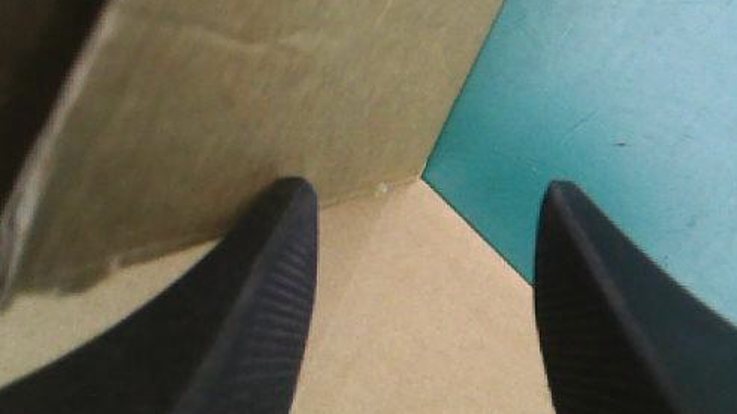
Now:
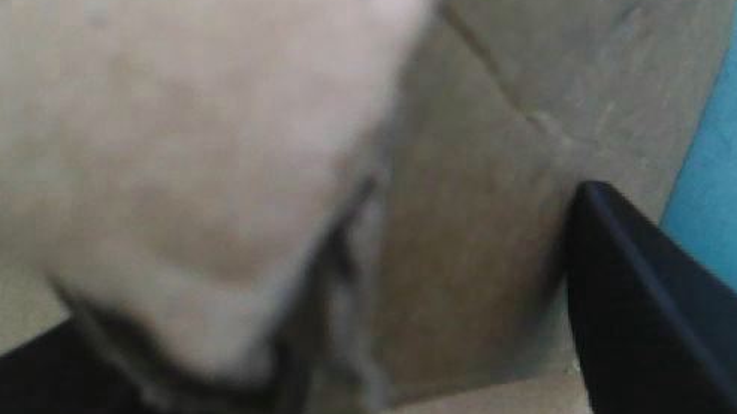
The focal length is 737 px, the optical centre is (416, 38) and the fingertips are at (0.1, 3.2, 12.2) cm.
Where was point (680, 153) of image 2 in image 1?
[490, 9]
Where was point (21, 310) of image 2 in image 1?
out of view
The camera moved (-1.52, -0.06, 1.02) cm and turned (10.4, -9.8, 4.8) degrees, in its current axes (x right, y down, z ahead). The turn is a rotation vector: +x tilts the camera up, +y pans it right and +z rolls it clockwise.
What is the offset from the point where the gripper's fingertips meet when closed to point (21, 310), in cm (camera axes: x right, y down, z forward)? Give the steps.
Match in image 1: out of view, so can't triangulate
Depth ≈ 28.6 cm
Right of the camera ≈ -15.1 cm
Down from the camera ≈ 10.4 cm
From the fingertips = (right, down, depth) - fingertips = (-15.1, 10.4, 28.6) - (0.1, 3.2, 12.2) = (-15.2, 7.2, 16.4) cm
Between the fingers? no
